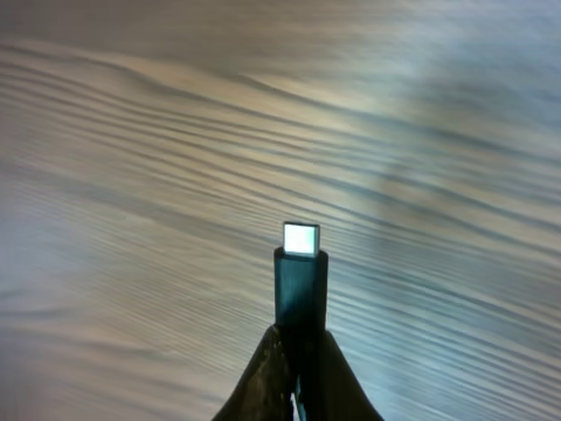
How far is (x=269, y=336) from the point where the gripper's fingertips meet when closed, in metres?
0.01

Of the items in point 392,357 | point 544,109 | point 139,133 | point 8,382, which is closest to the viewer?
point 544,109

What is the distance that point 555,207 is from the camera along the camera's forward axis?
0.421 feet

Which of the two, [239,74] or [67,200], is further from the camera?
[67,200]

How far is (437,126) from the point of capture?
0.456ft

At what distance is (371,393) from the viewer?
17.5 cm

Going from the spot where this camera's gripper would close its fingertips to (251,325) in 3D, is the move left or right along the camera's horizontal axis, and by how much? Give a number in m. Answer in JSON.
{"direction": "left", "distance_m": 0.021}

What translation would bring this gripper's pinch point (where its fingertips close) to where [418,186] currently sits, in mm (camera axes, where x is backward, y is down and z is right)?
(-52, -44, 48)

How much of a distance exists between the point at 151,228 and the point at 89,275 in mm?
61

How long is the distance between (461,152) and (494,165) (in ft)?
0.04

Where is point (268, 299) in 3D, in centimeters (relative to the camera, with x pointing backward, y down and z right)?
(-18.7, 4.4, -0.6)

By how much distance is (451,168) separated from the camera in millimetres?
140

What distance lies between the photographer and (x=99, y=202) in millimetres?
218

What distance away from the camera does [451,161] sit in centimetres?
14.0

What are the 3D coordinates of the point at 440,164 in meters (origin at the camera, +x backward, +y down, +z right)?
(-0.141, -0.018, 0.062)

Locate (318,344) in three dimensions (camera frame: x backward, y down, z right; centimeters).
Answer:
(-8.1, 2.9, 0.8)

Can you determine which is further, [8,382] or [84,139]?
[8,382]

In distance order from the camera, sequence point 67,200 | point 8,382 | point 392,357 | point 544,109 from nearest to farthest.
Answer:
point 544,109 → point 392,357 → point 67,200 → point 8,382

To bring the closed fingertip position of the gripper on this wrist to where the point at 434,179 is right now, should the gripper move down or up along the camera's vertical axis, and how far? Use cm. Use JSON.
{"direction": "up", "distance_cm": 4.7}

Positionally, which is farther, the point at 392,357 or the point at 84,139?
the point at 84,139

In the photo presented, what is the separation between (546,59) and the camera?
12.0 centimetres

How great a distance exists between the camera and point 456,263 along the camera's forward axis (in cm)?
14.7

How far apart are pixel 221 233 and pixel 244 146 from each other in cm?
4.5

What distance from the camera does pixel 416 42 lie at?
5.34 inches

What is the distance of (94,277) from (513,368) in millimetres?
224

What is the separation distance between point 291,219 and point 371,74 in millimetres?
70

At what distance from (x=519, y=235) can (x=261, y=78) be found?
12.1 centimetres
